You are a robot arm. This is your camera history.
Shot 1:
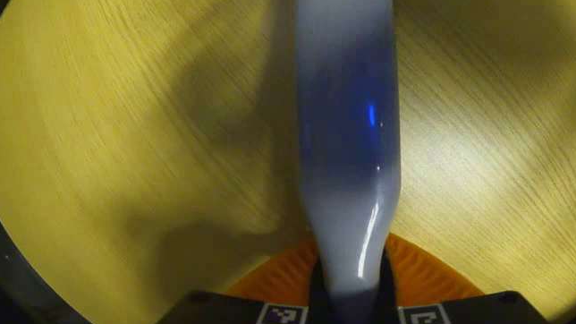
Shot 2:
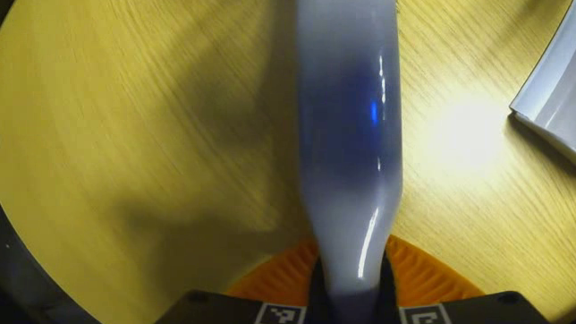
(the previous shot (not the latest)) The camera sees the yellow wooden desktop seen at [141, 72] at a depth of 16.7 centimetres.
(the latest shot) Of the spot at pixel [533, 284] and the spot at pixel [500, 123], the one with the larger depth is the spot at pixel [533, 284].
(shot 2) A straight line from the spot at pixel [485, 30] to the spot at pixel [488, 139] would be 7.6 centimetres long.
